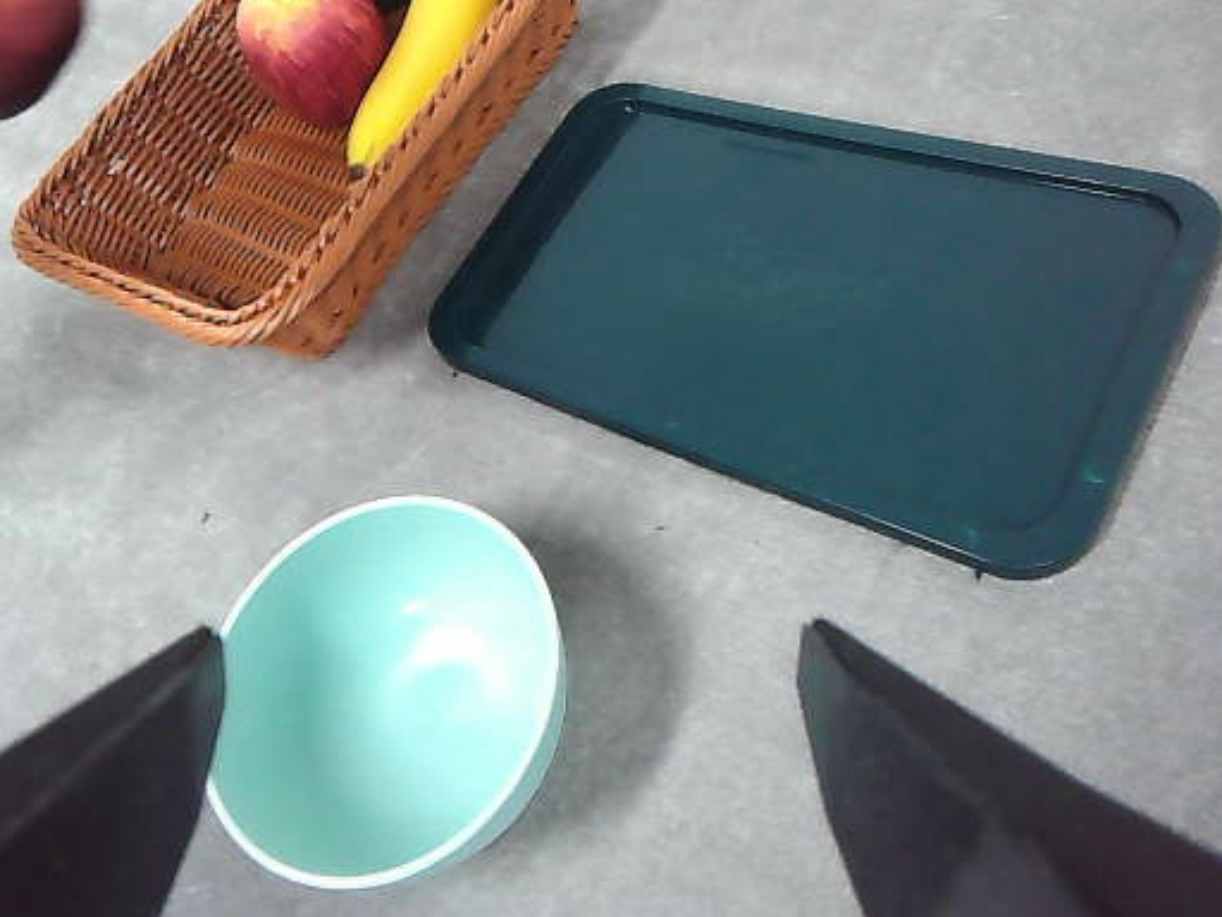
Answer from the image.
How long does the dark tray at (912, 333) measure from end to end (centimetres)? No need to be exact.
The estimated length of the dark tray at (912, 333) is 27 cm.
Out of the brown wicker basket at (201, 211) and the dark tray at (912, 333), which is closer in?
Of the brown wicker basket at (201, 211) and the dark tray at (912, 333), the one in front from the camera's view is the dark tray.
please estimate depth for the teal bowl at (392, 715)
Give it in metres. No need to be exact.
The teal bowl at (392, 715) appears at a camera distance of 0.38 m.
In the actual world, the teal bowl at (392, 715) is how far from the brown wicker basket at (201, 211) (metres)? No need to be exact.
The teal bowl at (392, 715) and the brown wicker basket at (201, 211) sit about 0.30 m from each other.
